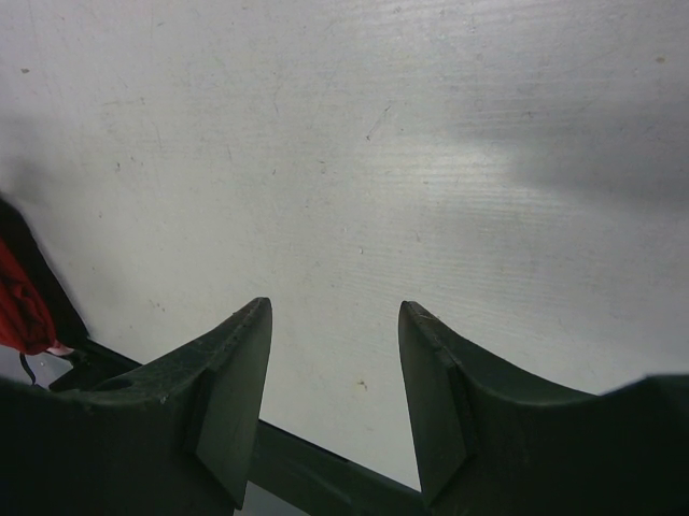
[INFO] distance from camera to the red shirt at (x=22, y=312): 20.4 inches
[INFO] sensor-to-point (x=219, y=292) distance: 14.0 inches
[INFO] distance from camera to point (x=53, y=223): 18.4 inches
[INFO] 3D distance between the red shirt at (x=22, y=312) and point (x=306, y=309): 16.9 inches
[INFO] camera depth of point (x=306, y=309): 12.0 inches
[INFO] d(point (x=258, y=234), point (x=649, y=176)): 8.6 inches
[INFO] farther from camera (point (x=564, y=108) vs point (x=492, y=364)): point (x=564, y=108)
